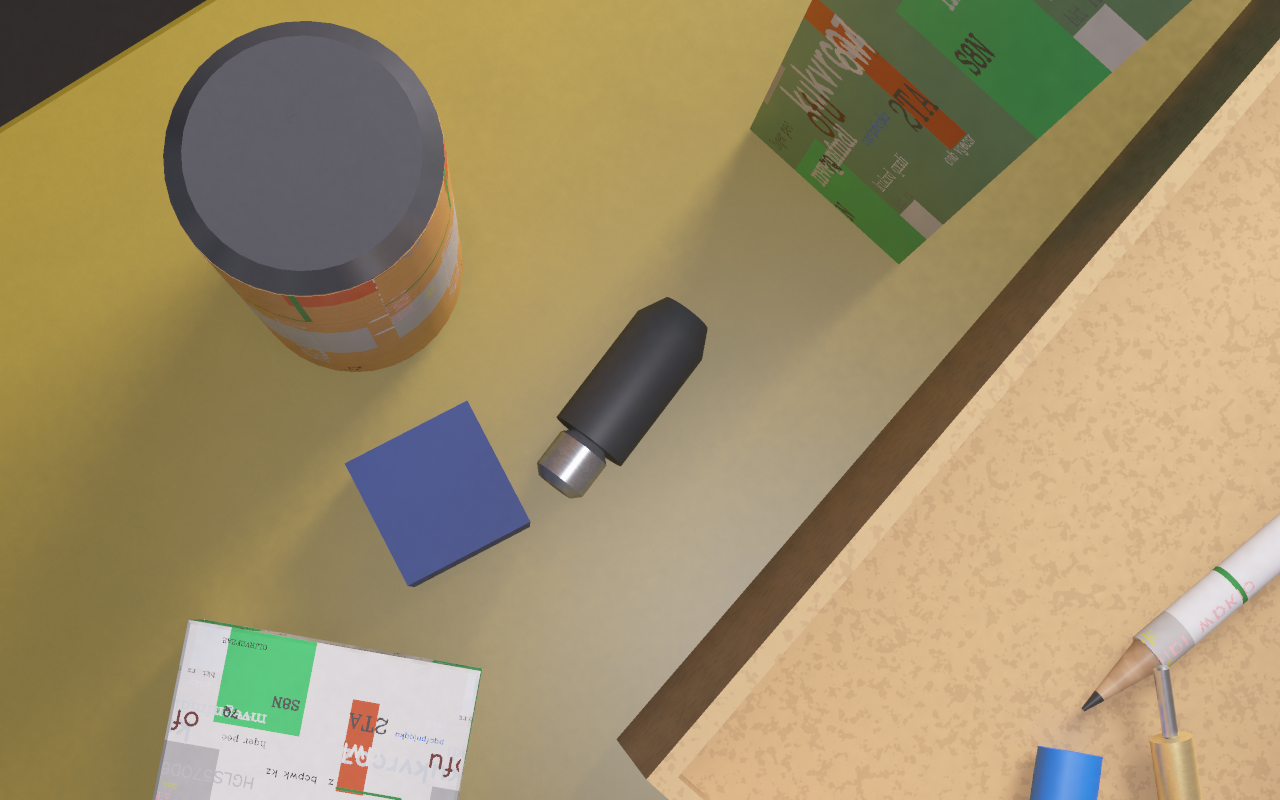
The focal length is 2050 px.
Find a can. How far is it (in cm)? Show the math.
Position in the image: (320, 191)
Edge pixels: (227, 282), (430, 100)
Size in pixels = sqrt((430 - 227)**2 + (282 - 100)**2) = 273 px
Physical size ~ 5.2 cm
Depth = focal length * physical size / size in pixels = 2050 * 5.2 / 273 = 39.0 cm
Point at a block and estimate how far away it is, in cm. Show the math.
Position in the image: (438, 494)
Edge pixels: (406, 432), (471, 557)
Size in pixels = sqrt((471 - 406)**2 + (557 - 432)**2) = 141 px
Physical size ~ 3.3 cm
Depth = focal length * physical size / size in pixels = 2050 * 3.3 / 141 = 48.0 cm
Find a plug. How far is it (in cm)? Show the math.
Position in the image: (624, 395)
Edge pixels: (554, 486), (688, 310)
Size in pixels = sqrt((688 - 554)**2 + (486 - 310)**2) = 221 px
Physical size ~ 5.4 cm
Depth = focal length * physical size / size in pixels = 2050 * 5.4 / 221 = 50.1 cm
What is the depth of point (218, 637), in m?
0.479
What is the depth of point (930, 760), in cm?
51.0
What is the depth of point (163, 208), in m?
0.515
